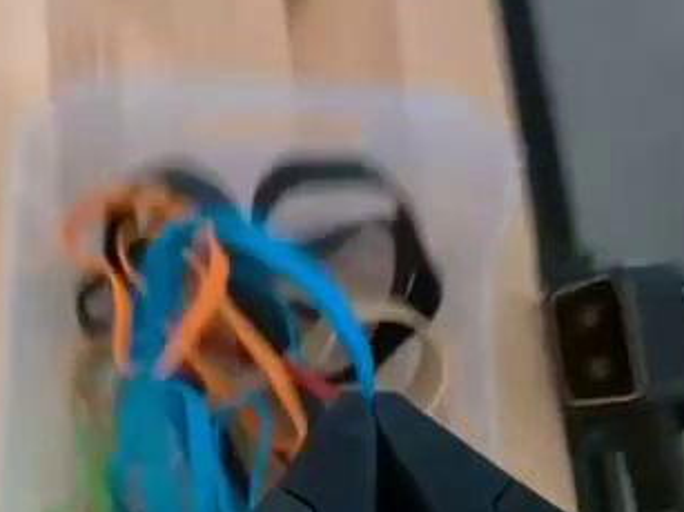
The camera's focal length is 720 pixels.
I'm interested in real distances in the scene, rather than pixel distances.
From the spot at 671,123 to the spot at 466,426 it is 47.7 inches.
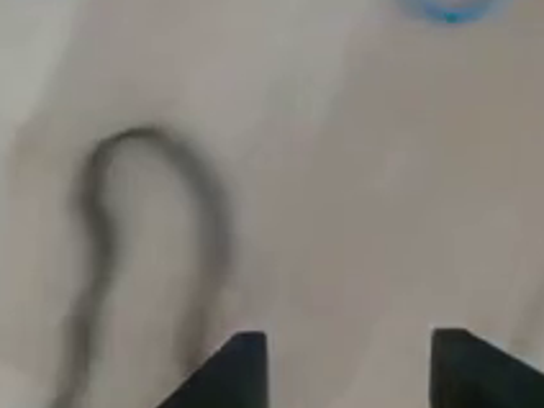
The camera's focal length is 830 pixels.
From the spot at 229,404 to the spot at 427,209 it is 8.4 inches.
